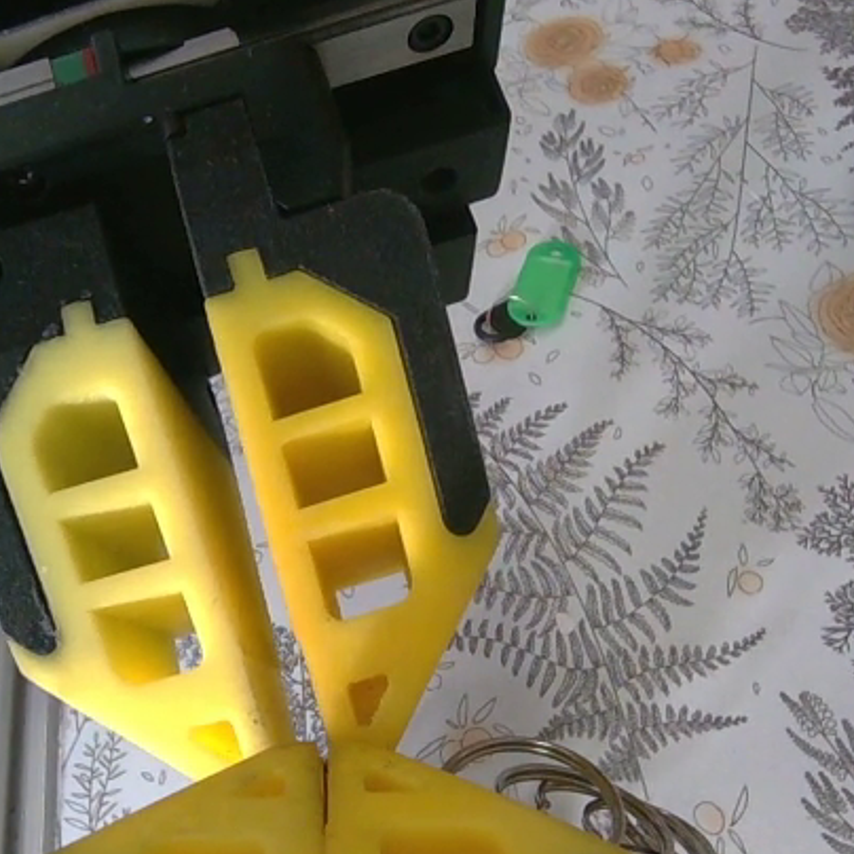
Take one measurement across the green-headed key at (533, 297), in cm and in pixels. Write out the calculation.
Actual size ~ 2.4 cm
Opposite edges: (514, 283), (562, 318)
Size in the image = sqrt((562 - 514)**2 + (318 - 283)**2) = 59 px
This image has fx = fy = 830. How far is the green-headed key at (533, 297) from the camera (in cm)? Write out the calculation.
Distance from the camera = focal length * actual size / size in the image = 830 * 2.4 / 59 = 33.8 cm
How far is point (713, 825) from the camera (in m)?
0.228
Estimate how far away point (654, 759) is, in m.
0.240
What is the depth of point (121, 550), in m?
0.105
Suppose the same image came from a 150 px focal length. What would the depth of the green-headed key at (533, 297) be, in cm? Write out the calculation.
Distance from the camera = focal length * actual size / size in the image = 150 * 2.4 / 59 = 6.1 cm
